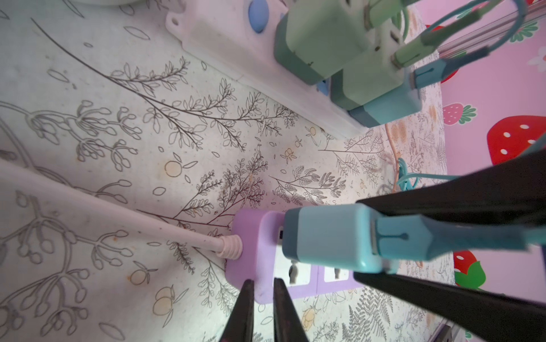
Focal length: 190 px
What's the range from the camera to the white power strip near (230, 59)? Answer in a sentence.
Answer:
From the viewpoint of this photo, the white power strip near (230, 59) is 11.5 cm away.
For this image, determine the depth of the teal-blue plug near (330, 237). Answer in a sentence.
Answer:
As far as I can tell, the teal-blue plug near (330, 237) is 8.0 cm from the camera.
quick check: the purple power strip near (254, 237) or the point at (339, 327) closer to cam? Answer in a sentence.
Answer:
Comparing the purple power strip near (254, 237) and the point at (339, 327), the smaller distance from the camera belongs to the purple power strip near (254, 237).
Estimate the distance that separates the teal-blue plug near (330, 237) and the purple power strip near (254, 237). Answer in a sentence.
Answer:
The segment joining the teal-blue plug near (330, 237) and the purple power strip near (254, 237) has a length of 4.0 cm.
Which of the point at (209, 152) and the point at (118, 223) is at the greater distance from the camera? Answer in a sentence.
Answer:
Comparing the point at (209, 152) with the point at (118, 223), the object at greater depth is the point at (209, 152).
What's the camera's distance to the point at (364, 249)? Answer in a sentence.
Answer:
Measured from the camera, the point at (364, 249) is 7.3 cm away.
